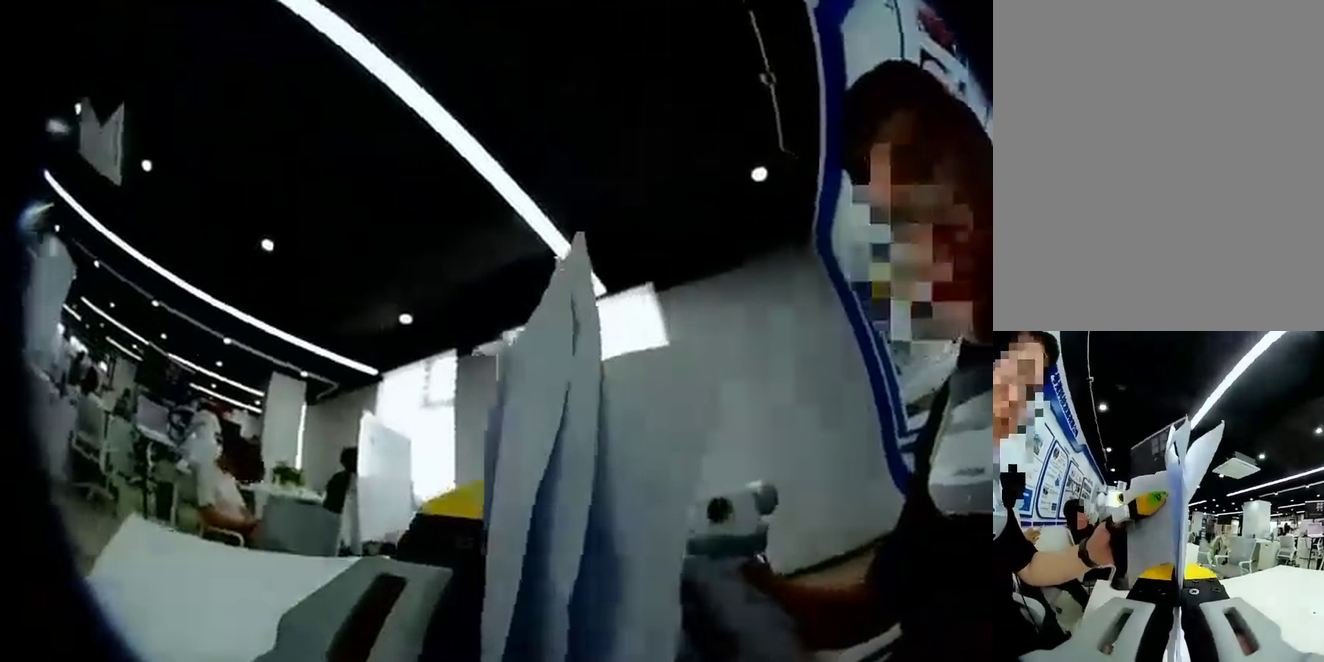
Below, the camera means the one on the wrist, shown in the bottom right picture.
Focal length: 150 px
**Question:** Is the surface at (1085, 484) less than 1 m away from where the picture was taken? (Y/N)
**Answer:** N

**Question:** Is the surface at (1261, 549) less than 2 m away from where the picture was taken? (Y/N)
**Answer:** N

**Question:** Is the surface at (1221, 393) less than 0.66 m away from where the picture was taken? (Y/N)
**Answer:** N

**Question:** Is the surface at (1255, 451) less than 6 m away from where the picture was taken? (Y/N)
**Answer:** Y

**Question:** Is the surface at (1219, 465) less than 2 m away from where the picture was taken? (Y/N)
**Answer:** N

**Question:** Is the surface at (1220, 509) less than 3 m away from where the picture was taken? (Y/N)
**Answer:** N

